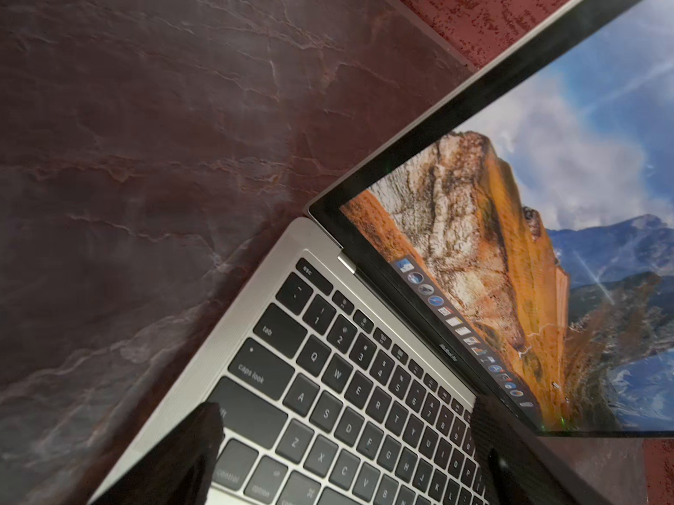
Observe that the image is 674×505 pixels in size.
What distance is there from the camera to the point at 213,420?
93 millimetres

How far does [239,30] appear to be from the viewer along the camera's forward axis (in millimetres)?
160

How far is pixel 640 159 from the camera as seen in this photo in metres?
0.102

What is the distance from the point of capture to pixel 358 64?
207mm

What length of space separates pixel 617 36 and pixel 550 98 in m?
0.021

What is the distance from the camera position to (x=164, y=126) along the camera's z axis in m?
0.137

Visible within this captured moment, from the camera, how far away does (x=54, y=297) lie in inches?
4.40

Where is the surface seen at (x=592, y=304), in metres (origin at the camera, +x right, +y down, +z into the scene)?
(0.139, 0.026, 0.152)

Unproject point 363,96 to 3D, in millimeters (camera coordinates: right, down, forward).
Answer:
(19, -105, 206)

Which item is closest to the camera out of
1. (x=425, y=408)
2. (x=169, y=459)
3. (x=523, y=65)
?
(x=169, y=459)

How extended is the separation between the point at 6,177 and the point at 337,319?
149 mm

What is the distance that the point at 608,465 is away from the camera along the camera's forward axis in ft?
1.399

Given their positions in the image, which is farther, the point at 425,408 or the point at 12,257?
the point at 425,408

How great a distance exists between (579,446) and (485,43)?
490mm

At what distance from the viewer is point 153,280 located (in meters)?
0.129

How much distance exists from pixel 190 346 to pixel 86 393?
0.121 ft

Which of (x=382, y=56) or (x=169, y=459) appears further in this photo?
(x=382, y=56)

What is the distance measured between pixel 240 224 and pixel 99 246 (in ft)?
0.187

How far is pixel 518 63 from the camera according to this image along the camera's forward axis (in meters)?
0.095

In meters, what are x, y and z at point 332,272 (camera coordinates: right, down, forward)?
(-0.003, 0.011, 0.171)

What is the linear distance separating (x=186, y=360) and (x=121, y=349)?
2.5 centimetres

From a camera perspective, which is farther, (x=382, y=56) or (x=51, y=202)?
(x=382, y=56)

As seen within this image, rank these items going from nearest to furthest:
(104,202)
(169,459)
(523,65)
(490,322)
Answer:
(169,459) < (523,65) < (104,202) < (490,322)
